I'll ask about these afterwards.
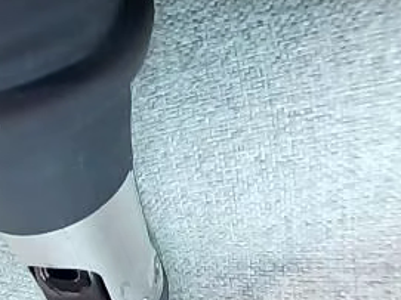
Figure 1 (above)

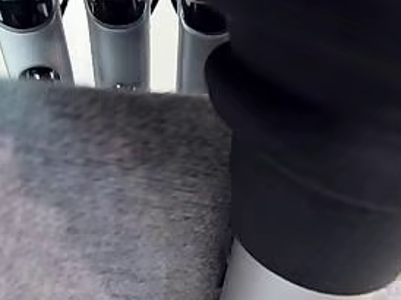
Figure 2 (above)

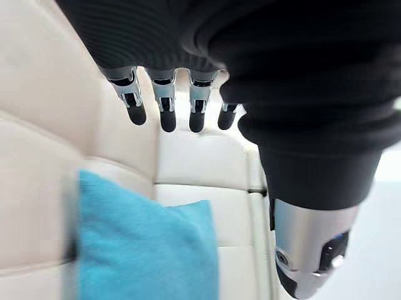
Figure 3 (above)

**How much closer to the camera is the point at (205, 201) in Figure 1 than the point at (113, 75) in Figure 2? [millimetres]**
50 millimeters

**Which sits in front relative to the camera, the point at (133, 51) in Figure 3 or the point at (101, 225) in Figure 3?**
the point at (133, 51) in Figure 3

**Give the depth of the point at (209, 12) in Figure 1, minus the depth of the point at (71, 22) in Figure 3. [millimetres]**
33 millimeters

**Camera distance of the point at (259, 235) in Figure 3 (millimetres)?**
roughly 610 millimeters

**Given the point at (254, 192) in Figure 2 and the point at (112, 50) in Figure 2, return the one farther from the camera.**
the point at (112, 50) in Figure 2

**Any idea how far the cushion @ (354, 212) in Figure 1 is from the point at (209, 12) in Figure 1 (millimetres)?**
roughly 57 millimeters

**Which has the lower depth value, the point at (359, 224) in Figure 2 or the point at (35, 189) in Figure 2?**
the point at (359, 224) in Figure 2

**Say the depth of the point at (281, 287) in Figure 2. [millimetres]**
roughly 76 millimeters

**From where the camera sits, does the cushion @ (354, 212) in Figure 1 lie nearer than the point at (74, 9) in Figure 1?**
no

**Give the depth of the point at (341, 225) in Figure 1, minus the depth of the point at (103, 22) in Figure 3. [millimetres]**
51 millimeters

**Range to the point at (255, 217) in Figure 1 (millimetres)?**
roughly 113 millimeters

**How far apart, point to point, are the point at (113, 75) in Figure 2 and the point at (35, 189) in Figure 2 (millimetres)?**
roughly 76 millimeters

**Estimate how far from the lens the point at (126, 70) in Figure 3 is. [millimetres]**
roughly 98 millimeters

